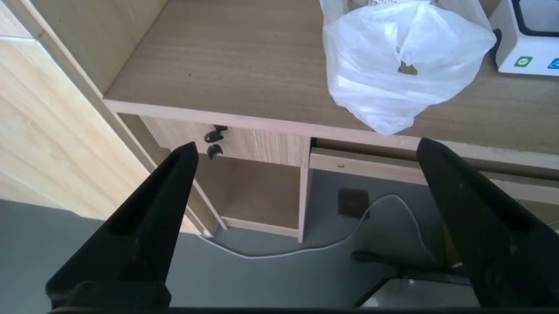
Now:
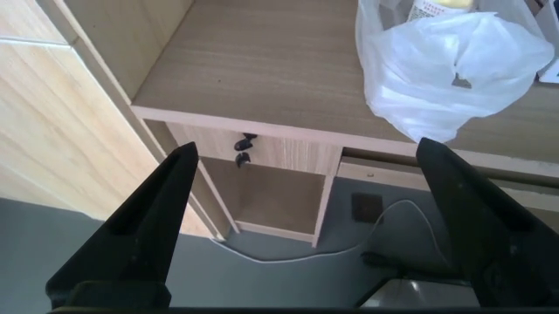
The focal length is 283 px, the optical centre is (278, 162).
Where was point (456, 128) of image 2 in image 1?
[413, 116]
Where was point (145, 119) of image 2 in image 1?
[119, 113]
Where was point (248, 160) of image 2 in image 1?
[220, 153]
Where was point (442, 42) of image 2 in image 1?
[382, 29]
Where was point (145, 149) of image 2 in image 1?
[121, 143]
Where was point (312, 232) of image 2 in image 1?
[296, 227]
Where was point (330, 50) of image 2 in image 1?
[300, 44]
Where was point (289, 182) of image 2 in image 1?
[275, 178]
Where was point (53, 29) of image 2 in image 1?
[16, 22]
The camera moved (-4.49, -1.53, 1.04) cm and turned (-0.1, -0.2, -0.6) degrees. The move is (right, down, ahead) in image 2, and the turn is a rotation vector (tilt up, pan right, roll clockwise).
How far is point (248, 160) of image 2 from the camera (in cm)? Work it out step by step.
Match in image 1: (220, 153)
Lens distortion: small
Without the rotation = (220, 153) rotated by (0.1, 0.2, 0.6) degrees = (221, 152)
Disparity in x = 221 − 248 = -27 px
Pixels from centre = 221 − 278 = -57 px
Depth = (focal length × move right − pixels from centre × move ahead) / disparity = (283 × (-4.49) − (-57) × 1.04) / (-27) = (-1270.67 − (-59.28)) / (-27) = -1211.39 / (-27) = 44.9 cm
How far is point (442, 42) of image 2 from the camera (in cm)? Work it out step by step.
Match in image 1: (382, 29)
Lens distortion: small
Without the rotation = (382, 29) rotated by (0.1, 0.2, 0.6) degrees = (385, 29)
Disparity in x = 385 − 442 = -57 px
Pixels from centre = 385 − 278 = 107 px
Depth = (focal length × move right − pixels from centre × move ahead) / disparity = (283 × (-4.49) − 107 × 1.04) / (-57) = (-1270.67 − 111.28) / (-57) = -1381.95 / (-57) = 24.2 cm
